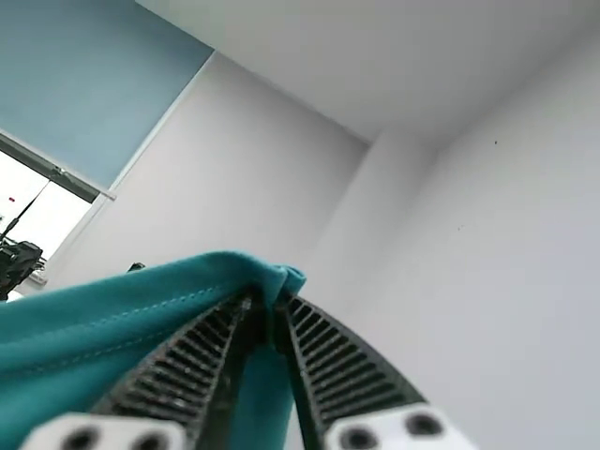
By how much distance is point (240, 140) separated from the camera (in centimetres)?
219.2

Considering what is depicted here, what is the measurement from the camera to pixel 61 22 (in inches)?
90.17

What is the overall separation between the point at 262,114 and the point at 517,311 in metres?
1.665

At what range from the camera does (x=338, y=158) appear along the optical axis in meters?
2.214

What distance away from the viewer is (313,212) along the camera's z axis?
6.858ft

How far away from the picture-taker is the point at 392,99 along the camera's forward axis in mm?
1982

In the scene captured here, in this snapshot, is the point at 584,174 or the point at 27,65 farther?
the point at 27,65

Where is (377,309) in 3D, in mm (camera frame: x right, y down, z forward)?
(300, 330, 1550)

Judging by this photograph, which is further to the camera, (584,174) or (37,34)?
(37,34)

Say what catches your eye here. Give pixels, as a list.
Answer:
- teal shirt (113, 328)

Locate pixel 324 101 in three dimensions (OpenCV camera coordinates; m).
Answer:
(0.155, -0.612, 2.214)

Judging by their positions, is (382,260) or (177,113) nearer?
(382,260)

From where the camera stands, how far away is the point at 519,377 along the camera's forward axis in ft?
2.665

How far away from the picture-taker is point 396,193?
1.949m

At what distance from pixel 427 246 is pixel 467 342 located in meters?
0.539

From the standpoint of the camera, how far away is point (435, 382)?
3.359 ft

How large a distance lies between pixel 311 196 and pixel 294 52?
701mm

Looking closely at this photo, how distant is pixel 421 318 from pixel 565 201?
496 mm
